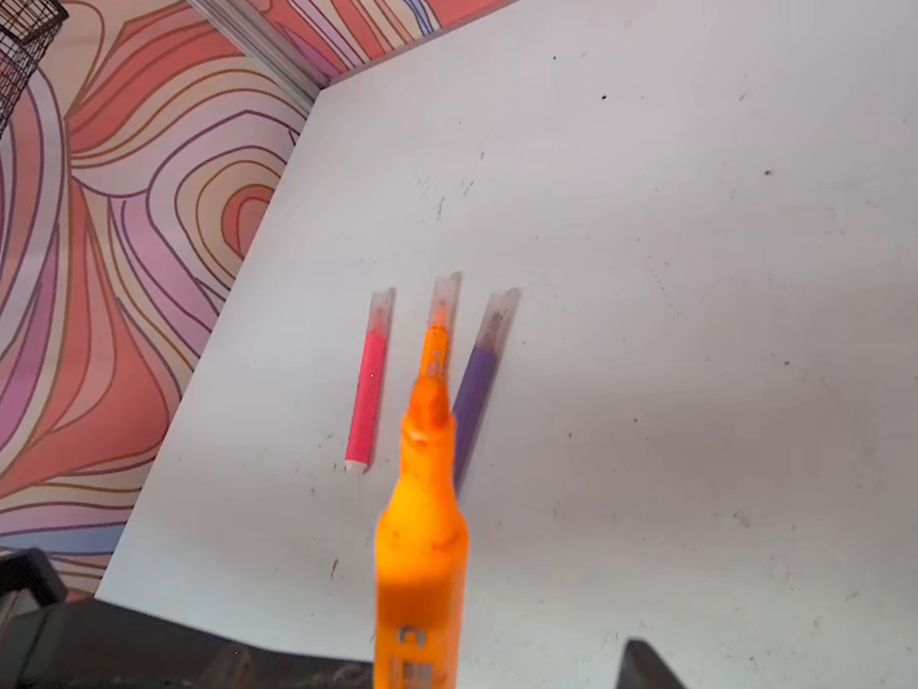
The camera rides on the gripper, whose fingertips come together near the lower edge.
**Question:** Along the viewing direction, how far away is the orange pen at (x=419, y=524)? A rough figure will do.
**Answer:** 10 cm

